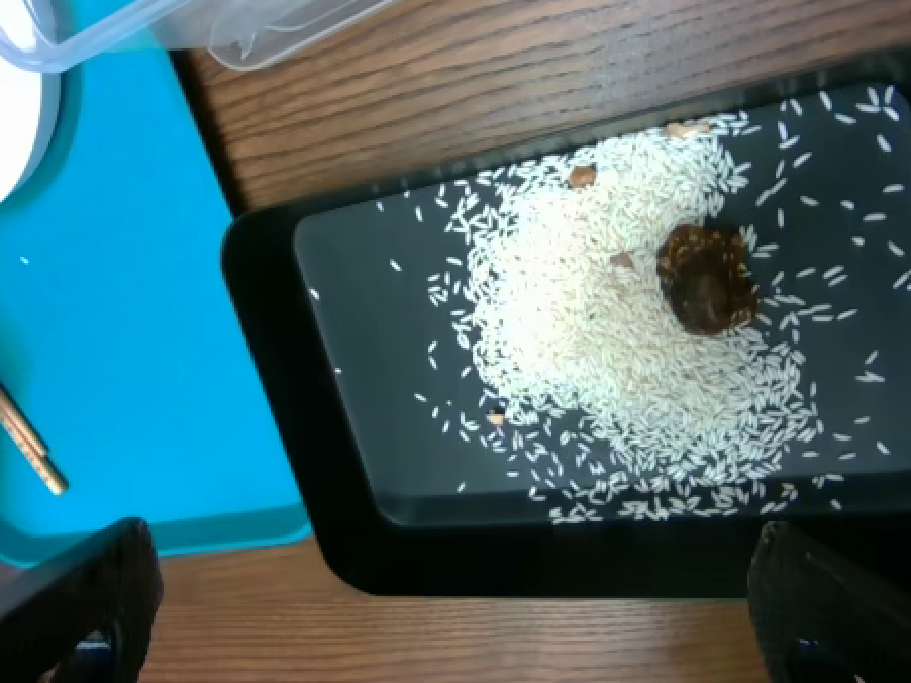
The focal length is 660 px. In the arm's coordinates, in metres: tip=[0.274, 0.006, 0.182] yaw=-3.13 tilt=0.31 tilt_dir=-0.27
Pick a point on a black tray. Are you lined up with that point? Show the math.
Black tray: pixel (413, 540)
Spot straight below the gripper: (589, 254)
Offset right in the image: about -0.076 m
Offset up in the image: about -0.155 m
Image right, in the arm's axes = (cos(yaw), sin(yaw)) = (cos(-3.13), sin(-3.13)) = (-1.000, -0.012)
Image up, in the arm's axes = (-sin(yaw), cos(yaw)) = (0.012, -1.000)
Move = offset right * image right + offset up * image up = -0.076 * (-1.000, -0.012) + (-0.155) * (0.012, -1.000) = (0.074, 0.156) m
Target = tip + move = (0.274, 0.006) + (0.074, 0.156) = (0.348, 0.162) m
Length of the move = sqrt(0.074^2 + 0.156^2) = 0.173 m
Lined up (within 0.02 m)? 0.173 >= 0.02, so no
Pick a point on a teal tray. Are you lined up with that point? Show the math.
Teal tray: pixel (77, 279)
Spot straight below the gripper: (589, 254)
Offset right in the image: about -0.273 m
Offset up in the image: about -0.038 m
Image right, in the arm's axes = (cos(yaw), sin(yaw)) = (cos(-3.13), sin(-3.13)) = (-1.000, -0.012)
Image up, in the arm's axes = (-sin(yaw), cos(yaw)) = (0.012, -1.000)
Move = offset right * image right + offset up * image up = -0.273 * (-1.000, -0.012) + (-0.038) * (0.012, -1.000) = (0.273, 0.041) m
Target = tip + move = (0.274, 0.006) + (0.273, 0.041) = (0.547, 0.047) m
Length of the move = sqrt(0.273^2 + 0.041^2) = 0.276 m
Lined up (within 0.02 m)? 0.276 >= 0.02, so no
